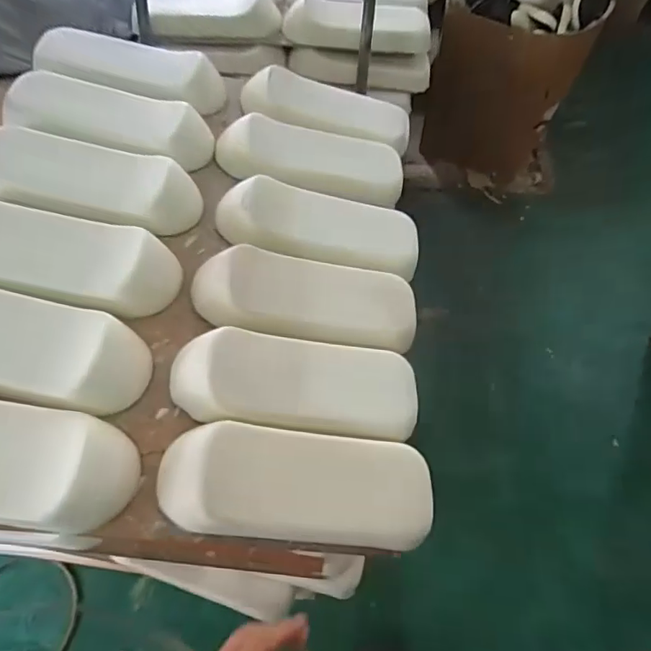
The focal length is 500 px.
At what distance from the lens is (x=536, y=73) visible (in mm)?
1838

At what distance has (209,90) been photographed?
3.935 ft

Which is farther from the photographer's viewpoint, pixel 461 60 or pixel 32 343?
pixel 461 60

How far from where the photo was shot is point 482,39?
1835mm

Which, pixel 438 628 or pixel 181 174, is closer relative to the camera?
pixel 181 174

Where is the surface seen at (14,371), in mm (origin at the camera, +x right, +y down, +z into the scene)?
(-650, 97, 1056)

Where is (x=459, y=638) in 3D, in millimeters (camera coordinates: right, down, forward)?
(329, 767, 1237)

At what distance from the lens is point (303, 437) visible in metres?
0.830

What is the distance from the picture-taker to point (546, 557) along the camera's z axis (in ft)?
4.205

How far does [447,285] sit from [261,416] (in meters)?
1.451

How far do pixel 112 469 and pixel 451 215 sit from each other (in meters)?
1.766

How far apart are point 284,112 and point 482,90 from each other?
106.2 centimetres

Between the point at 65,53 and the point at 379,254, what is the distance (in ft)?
3.025

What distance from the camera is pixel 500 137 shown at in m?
2.040

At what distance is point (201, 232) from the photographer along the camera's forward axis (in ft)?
3.352

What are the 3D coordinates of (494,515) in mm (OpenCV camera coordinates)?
(453, 510, 1355)

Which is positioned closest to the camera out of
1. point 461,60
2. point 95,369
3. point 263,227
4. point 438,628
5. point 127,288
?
point 95,369

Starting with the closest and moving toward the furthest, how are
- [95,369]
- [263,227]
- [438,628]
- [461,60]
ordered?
[95,369] < [263,227] < [438,628] < [461,60]

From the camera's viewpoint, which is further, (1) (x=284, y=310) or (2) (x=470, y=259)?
(2) (x=470, y=259)

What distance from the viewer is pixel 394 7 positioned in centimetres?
150.3

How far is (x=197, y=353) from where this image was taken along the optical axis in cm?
82.0

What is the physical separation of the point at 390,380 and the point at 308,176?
0.527 meters

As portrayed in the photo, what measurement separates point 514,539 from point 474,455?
0.234m
